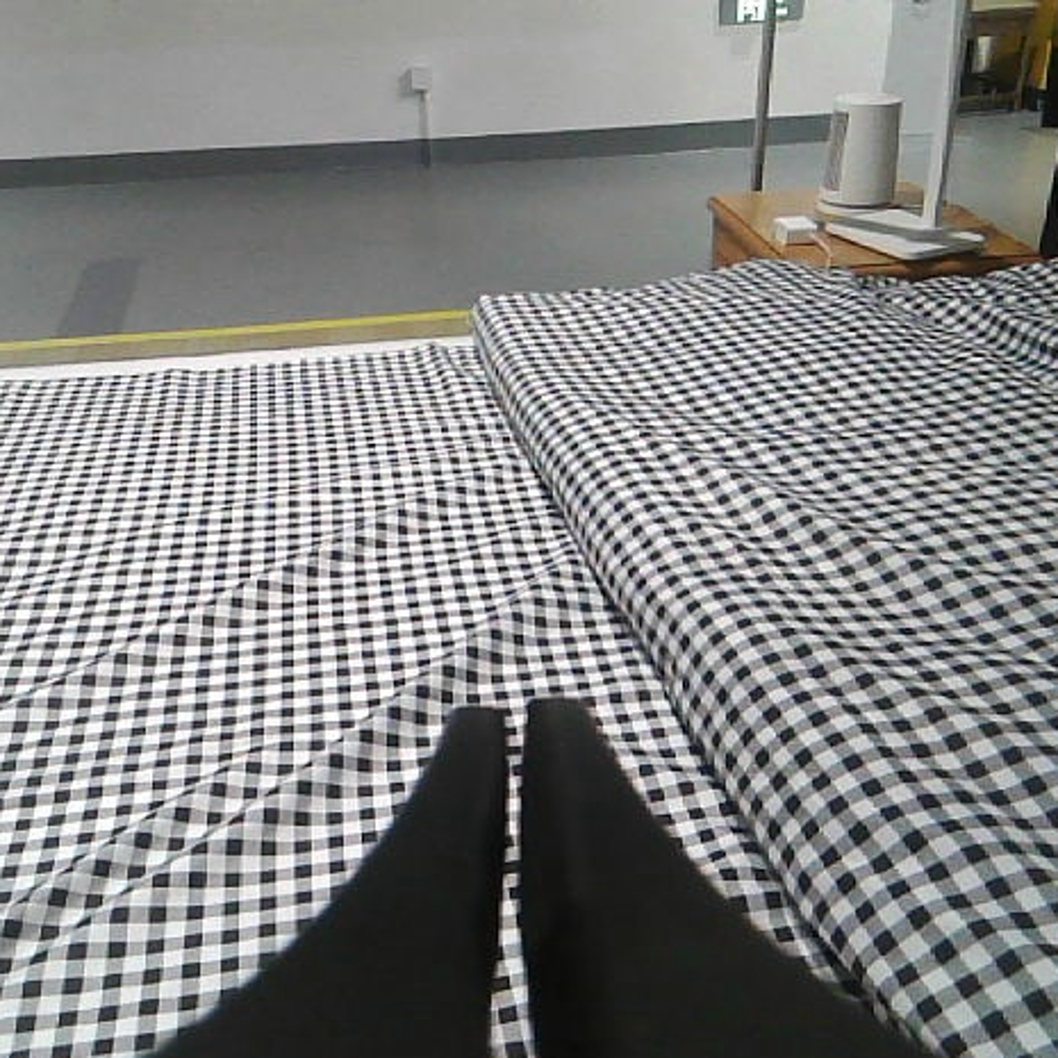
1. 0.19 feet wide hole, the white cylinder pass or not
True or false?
False.
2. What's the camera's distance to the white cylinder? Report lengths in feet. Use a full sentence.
By my estimate, the white cylinder is 6.4 feet from the camera.
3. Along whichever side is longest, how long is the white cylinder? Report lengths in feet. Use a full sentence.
At full length, the white cylinder measures close to 0.6 feet.
